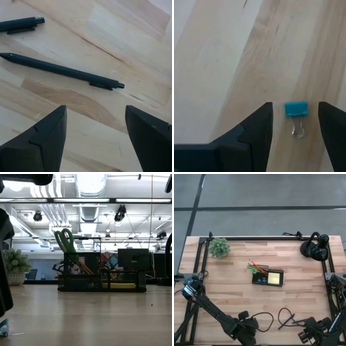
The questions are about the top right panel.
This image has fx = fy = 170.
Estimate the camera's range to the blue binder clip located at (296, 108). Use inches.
4.6 inches
